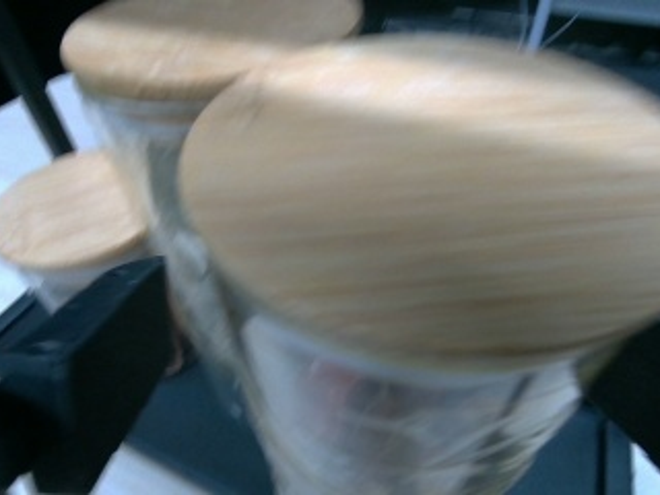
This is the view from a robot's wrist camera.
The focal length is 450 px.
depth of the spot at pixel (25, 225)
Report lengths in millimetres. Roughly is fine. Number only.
150
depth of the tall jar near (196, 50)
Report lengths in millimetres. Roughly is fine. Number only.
88
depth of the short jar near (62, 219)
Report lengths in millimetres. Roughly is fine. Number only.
152
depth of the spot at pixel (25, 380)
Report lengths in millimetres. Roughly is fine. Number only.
54
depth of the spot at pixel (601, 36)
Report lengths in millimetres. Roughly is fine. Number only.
1774
